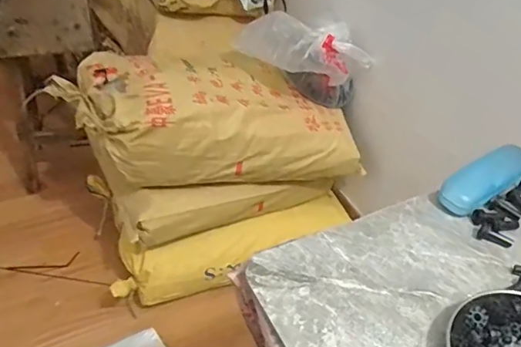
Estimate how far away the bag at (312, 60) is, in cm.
122.3
